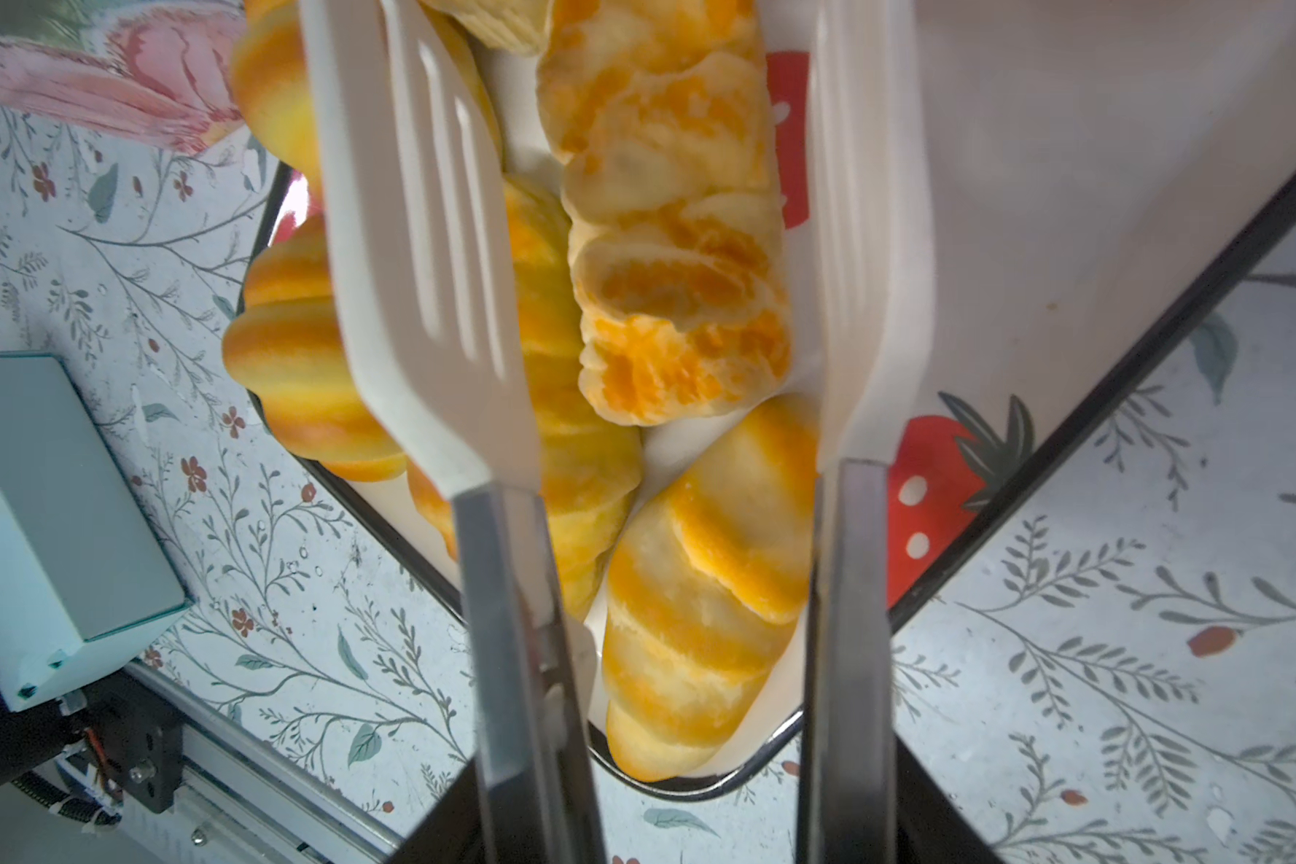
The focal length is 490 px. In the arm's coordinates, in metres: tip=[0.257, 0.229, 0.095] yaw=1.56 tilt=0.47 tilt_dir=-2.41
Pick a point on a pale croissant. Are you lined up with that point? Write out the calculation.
Pale croissant: at (675, 265)
Going straight down, the gripper lands at: (739, 602)
Gap right in the image ~ -0.014 m
Gap up in the image ~ 0.083 m
Image right, in the arm's axes = (cos(yaw), sin(yaw)) = (cos(1.56), sin(1.56)) = (0.011, 1.000)
Image up, in the arm's axes = (-sin(yaw), cos(yaw)) = (-1.000, 0.011)
Move = gap right * image right + gap up * image up = -0.014 * (0.011, 1.000) + 0.083 * (-1.000, 0.011) = (-0.083, -0.013) m
Target = tip + move = (0.257, 0.229) + (-0.083, -0.013) = (0.174, 0.216) m
Length of the move = sqrt((-0.083)**2 + (-0.013)**2) = 0.084 m
Lined up (within 0.02 m)? 0.084 >= 0.02, so no
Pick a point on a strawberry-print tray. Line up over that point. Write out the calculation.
Strawberry-print tray: at (1061, 190)
Going straight down, the gripper lands at: (739, 602)
Gap right in the image ~ 0.078 m
Gap up in the image ~ 0.102 m
Image right, in the arm's axes = (cos(yaw), sin(yaw)) = (cos(1.56), sin(1.56)) = (0.011, 1.000)
Image up, in the arm's axes = (-sin(yaw), cos(yaw)) = (-1.000, 0.011)
Move = gap right * image right + gap up * image up = 0.078 * (0.011, 1.000) + 0.102 * (-1.000, 0.011) = (-0.101, 0.079) m
Target = tip + move = (0.257, 0.229) + (-0.101, 0.079) = (0.156, 0.308) m
Length of the move = sqrt((-0.101)**2 + 0.079**2) = 0.128 m
Lined up to begin with (within 0.02 m)? 0.128 >= 0.02, so no
